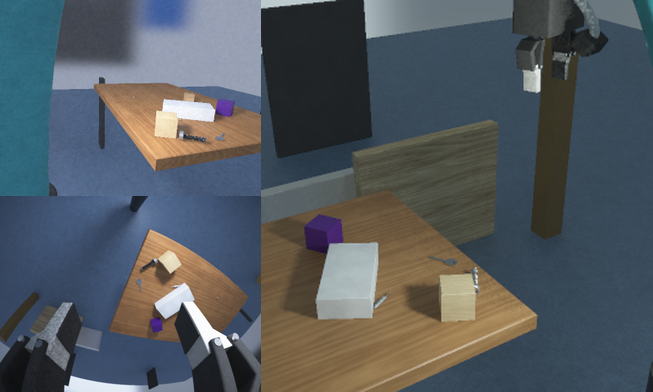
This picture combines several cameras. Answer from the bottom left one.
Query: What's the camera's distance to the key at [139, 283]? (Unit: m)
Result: 0.44 metres
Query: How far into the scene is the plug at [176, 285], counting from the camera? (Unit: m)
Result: 0.45 metres
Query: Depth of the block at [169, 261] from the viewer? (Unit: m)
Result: 0.35 metres
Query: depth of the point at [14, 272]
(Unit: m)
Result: 1.10 metres
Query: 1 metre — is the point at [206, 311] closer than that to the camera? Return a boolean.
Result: true
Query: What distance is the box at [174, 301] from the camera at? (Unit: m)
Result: 0.45 metres
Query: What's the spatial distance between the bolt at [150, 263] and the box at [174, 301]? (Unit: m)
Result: 0.18 metres
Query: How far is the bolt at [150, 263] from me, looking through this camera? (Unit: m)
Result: 0.39 metres
